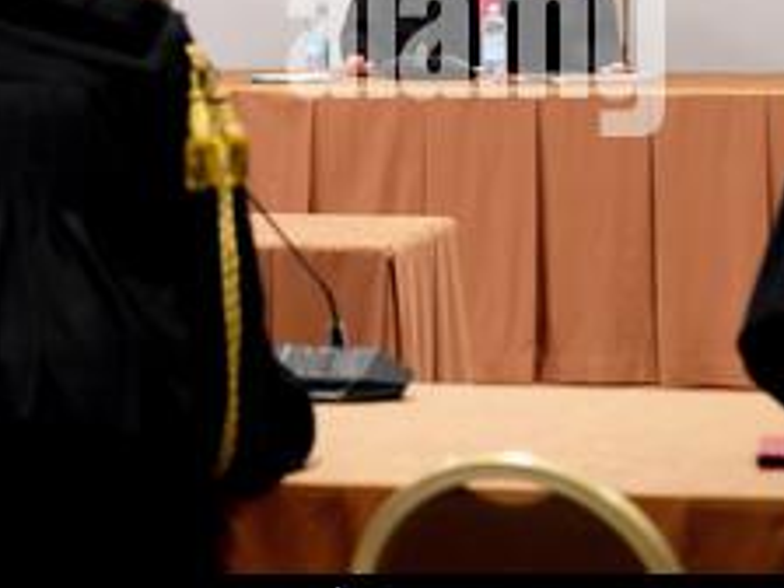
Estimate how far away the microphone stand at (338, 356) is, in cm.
409.0
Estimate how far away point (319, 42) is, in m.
8.117
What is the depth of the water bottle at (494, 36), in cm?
806.2
